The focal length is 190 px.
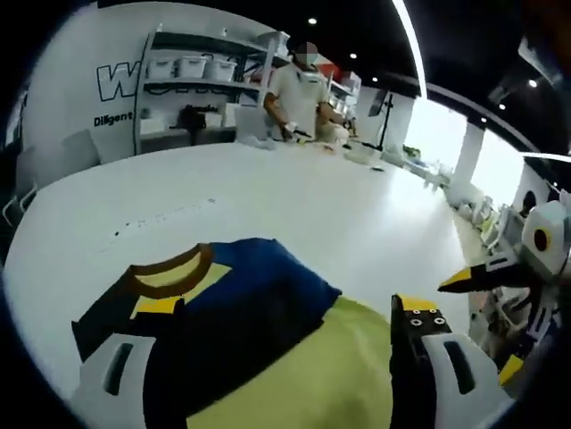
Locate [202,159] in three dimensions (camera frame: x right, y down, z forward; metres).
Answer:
(-0.334, -0.209, 0.652)

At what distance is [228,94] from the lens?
2.321 m

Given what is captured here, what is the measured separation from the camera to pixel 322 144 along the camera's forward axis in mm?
1533

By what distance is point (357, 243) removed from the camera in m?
0.360

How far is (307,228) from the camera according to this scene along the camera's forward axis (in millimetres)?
376

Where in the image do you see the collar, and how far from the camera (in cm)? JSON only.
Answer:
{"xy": [169, 268], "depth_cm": 21.6}

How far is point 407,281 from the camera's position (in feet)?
0.922

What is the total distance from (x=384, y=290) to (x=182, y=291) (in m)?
0.293

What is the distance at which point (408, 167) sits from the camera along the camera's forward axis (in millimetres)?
2657

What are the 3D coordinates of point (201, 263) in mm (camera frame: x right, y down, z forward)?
(-125, 69, 240)

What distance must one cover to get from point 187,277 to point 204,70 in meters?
2.210

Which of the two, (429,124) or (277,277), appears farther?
(429,124)

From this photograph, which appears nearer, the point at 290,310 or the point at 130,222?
the point at 290,310

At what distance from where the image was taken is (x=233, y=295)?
0.686 ft

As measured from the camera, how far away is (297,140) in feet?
4.177

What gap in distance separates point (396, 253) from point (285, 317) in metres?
0.282

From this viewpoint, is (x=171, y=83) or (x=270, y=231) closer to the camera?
(x=270, y=231)

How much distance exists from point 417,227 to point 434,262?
0.562ft
